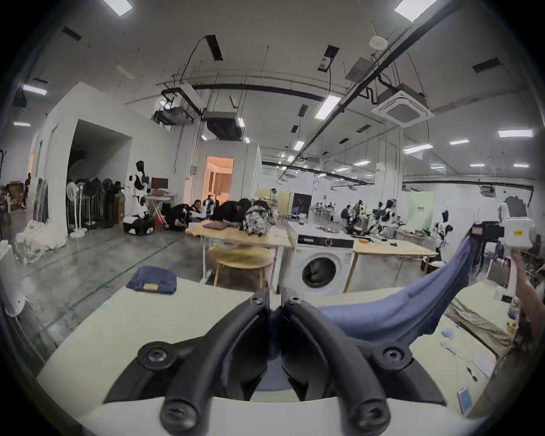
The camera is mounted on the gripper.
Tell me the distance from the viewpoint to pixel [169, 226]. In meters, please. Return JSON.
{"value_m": 3.51}
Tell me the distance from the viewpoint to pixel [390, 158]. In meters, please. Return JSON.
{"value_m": 5.33}
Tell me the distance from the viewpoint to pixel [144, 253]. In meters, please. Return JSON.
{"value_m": 2.07}
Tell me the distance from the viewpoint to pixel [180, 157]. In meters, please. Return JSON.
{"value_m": 5.01}
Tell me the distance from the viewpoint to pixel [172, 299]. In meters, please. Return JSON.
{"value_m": 0.64}
